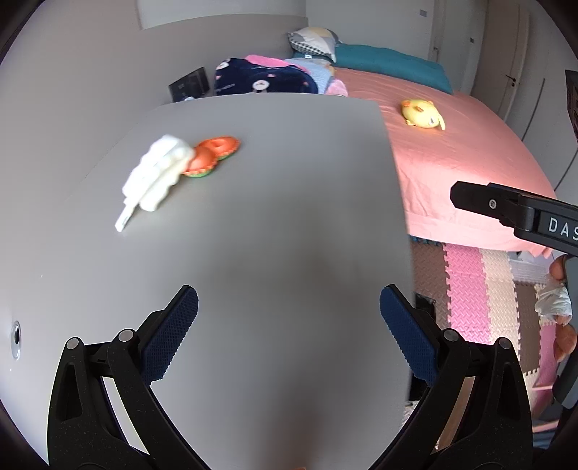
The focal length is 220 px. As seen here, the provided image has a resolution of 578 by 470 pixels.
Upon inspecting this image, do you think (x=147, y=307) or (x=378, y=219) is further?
(x=378, y=219)

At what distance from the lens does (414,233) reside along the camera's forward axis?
940mm

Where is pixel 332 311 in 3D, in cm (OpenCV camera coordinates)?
(2.8, 5.4, 14.0)

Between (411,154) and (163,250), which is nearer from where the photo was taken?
(163,250)

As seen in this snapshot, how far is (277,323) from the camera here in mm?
137

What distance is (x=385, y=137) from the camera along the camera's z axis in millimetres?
264

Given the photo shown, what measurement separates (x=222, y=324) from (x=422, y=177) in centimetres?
84.8

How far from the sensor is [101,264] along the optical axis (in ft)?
0.541

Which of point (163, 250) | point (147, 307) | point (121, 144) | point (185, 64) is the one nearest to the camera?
point (147, 307)

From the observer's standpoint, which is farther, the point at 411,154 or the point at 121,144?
the point at 411,154

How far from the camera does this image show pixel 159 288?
0.152 meters

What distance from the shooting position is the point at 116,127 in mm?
311

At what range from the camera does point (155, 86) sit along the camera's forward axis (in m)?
0.373

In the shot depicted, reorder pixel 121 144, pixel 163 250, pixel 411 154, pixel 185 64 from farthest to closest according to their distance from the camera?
pixel 411 154, pixel 185 64, pixel 121 144, pixel 163 250

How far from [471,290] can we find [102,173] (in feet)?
4.565

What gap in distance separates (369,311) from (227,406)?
0.115 metres

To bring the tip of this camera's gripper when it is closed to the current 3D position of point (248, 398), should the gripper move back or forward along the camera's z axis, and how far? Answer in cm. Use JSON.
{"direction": "back", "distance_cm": 2.3}

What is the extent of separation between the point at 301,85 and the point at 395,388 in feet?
2.059

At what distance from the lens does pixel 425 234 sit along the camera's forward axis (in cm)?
92.8

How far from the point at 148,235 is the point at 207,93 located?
0.589 m

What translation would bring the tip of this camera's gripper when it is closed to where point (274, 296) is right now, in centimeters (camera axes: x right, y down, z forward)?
(-1.0, 1.0, 1.7)

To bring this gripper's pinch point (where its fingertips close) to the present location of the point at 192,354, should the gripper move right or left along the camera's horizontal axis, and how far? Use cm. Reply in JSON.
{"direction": "left", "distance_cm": 6.5}

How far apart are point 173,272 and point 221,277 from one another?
0.044 meters

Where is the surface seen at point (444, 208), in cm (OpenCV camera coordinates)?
(66.5, -9.6, 78.5)

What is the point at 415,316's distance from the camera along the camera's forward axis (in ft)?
0.250

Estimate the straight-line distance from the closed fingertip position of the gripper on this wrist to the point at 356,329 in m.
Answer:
0.053

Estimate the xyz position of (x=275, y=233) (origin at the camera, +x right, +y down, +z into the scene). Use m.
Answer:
(-0.012, 0.002, 0.179)
